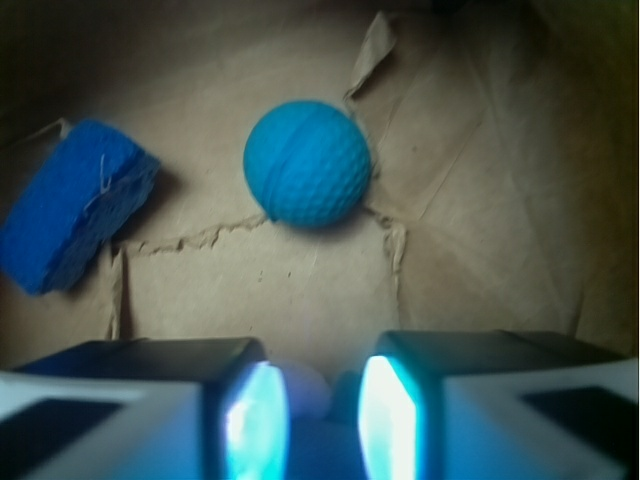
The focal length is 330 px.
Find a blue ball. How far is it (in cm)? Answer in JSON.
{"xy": [307, 162], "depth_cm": 9.0}
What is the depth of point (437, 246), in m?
0.115
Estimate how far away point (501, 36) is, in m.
0.110
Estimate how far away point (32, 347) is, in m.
0.128
